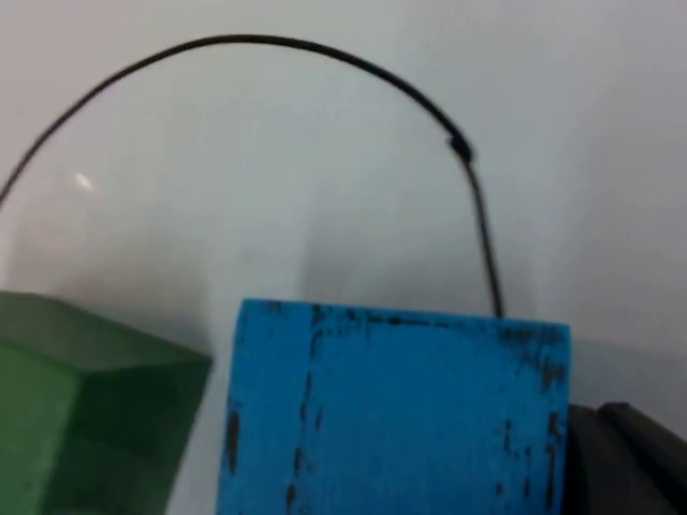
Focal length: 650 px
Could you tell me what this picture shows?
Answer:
A worn blue block and a green block sit on a pale, shiny surface, with a thin dark curved line behind them and something dark at the lower right.
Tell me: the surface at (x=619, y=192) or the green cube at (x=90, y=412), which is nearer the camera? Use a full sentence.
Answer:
Between the green cube at (x=90, y=412) and the surface at (x=619, y=192), the nearer to the camera turns out to be the green cube at (x=90, y=412).
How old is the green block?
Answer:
Can't tell from the photo.
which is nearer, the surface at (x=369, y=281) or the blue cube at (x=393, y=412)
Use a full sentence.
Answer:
Comparing the surface at (x=369, y=281) with the blue cube at (x=393, y=412), the nearer to the camera is the blue cube at (x=393, y=412).
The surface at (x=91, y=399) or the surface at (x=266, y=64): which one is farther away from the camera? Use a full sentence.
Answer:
Of the pair the surface at (x=91, y=399) and the surface at (x=266, y=64), the one farther out is the surface at (x=266, y=64).
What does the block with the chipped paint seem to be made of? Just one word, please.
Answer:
Wood
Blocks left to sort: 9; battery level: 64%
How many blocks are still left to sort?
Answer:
9 blocks
